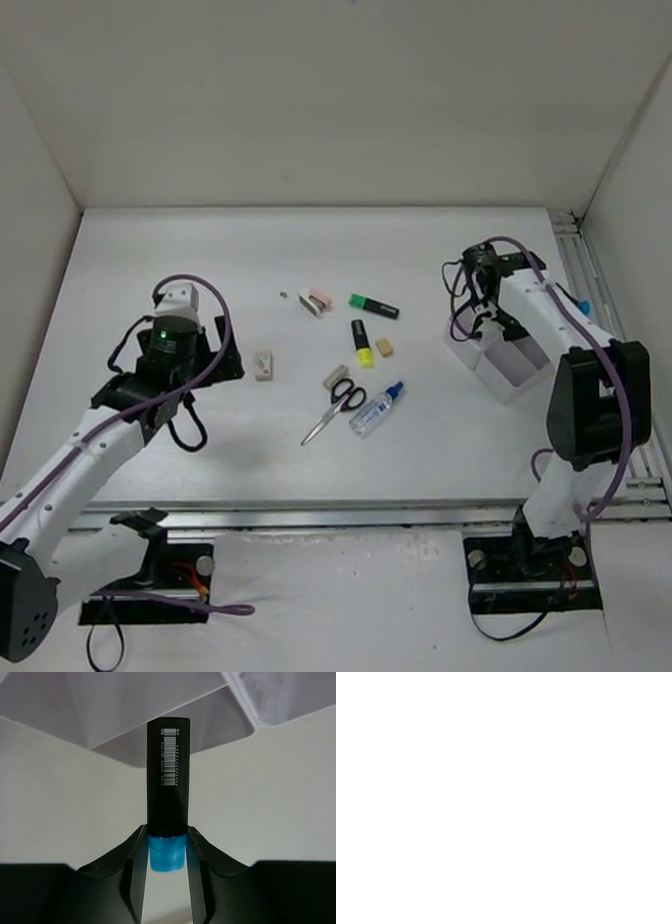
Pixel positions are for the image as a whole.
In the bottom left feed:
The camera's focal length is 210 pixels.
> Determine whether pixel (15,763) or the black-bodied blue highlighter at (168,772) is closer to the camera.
the black-bodied blue highlighter at (168,772)
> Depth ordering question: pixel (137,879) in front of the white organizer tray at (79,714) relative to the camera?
yes
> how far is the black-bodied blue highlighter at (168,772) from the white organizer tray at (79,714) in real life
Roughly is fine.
about 3 inches
